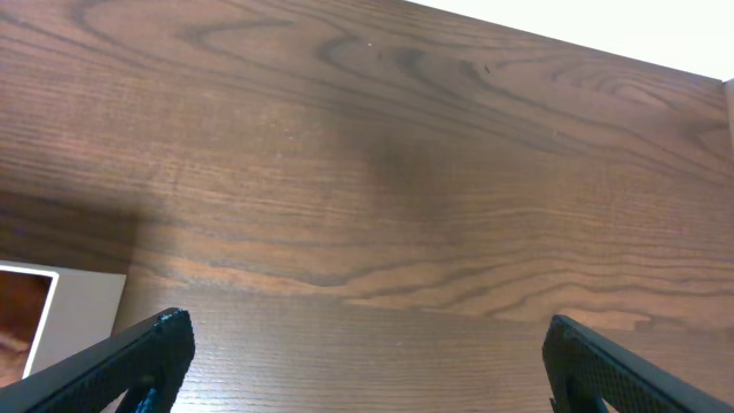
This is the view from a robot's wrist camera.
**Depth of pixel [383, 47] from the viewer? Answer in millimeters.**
Roughly 422 mm.

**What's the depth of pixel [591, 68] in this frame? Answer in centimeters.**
It's about 47.9 cm away.

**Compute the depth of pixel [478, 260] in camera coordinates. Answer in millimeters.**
Looks like 388 mm.

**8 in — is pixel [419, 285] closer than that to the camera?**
No

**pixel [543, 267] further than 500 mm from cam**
No

